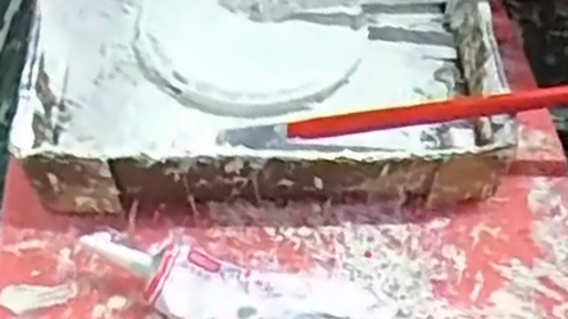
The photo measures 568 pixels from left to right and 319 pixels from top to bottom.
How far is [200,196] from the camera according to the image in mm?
375

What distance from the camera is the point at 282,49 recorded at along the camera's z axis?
450 millimetres

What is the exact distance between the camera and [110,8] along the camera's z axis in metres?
0.465

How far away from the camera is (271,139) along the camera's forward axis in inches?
15.37

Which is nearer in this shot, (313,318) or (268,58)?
(313,318)

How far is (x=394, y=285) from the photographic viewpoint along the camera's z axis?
0.359 m

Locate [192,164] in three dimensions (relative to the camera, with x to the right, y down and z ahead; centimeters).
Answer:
(-4.0, 0.2, 35.7)

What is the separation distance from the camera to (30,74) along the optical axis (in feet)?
1.273

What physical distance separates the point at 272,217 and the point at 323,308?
0.072 m

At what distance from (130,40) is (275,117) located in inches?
3.75

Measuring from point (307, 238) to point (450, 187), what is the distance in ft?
0.237

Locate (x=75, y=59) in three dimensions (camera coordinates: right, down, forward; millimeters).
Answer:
(-112, -54, 433)

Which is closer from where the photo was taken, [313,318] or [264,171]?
[313,318]

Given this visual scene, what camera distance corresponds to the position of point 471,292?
356 mm

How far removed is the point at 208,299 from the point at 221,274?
14mm

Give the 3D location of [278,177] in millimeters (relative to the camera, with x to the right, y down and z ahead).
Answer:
(-2, 8, 367)

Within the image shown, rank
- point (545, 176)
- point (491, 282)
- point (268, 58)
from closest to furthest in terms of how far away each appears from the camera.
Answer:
point (491, 282), point (545, 176), point (268, 58)

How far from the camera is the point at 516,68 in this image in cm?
44.6

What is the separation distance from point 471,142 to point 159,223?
0.165 metres

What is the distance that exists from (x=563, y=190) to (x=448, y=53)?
105 mm

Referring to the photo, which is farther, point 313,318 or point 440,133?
point 440,133

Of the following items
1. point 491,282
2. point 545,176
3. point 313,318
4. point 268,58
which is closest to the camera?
point 313,318

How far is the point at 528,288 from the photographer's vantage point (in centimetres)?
35.9
